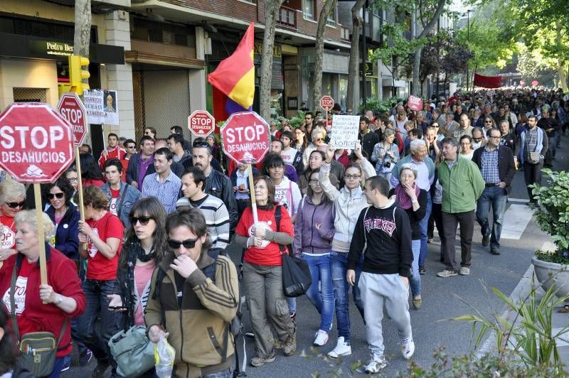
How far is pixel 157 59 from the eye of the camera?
65.6 ft

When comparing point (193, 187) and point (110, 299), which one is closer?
point (110, 299)

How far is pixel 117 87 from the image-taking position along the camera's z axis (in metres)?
17.9

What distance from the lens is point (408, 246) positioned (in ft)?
19.0

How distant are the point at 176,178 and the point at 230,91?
1.48 metres

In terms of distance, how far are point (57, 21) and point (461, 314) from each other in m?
12.8

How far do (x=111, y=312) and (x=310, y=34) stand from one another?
2627 centimetres

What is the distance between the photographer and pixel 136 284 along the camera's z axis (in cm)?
441

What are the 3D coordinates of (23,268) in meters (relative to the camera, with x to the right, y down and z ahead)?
(-1.72, 0.52, 4.28)

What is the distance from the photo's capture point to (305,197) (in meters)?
6.72

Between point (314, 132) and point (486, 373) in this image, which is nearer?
point (486, 373)

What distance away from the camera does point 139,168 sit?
32.6ft

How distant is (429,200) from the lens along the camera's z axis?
360 inches

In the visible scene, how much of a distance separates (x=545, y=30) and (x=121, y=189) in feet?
121

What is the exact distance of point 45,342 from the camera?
156 inches

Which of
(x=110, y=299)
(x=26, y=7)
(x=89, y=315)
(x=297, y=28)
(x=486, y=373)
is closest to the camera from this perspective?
(x=486, y=373)

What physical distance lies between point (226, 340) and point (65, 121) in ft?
6.63

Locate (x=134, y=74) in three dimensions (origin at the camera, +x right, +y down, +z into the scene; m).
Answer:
(-5.12, -3.90, 22.25)

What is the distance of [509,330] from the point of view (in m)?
3.85

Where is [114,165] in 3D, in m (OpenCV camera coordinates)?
(-1.90, -0.26, 7.25)

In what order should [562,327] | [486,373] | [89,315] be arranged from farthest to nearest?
[562,327], [89,315], [486,373]

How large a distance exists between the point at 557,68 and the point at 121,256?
6789cm

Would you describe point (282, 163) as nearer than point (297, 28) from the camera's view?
Yes
